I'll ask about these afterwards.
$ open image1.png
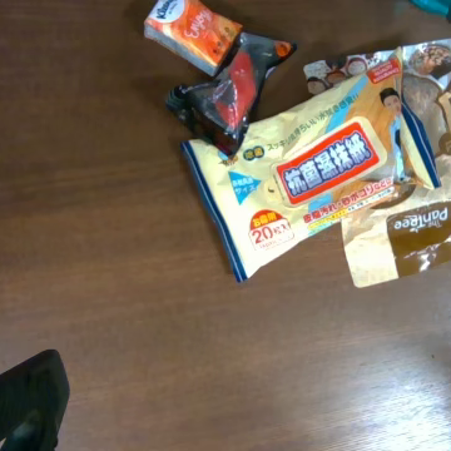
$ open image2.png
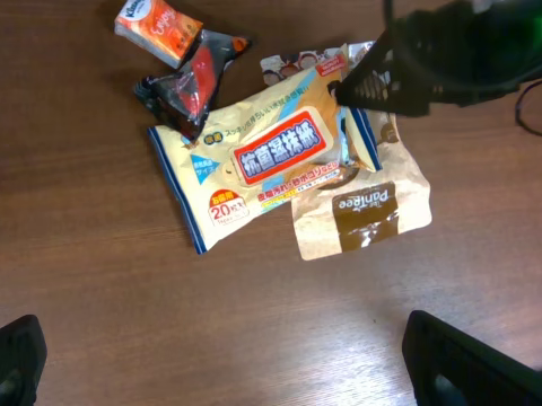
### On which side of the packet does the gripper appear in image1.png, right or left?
Left

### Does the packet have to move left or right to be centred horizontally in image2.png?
Right

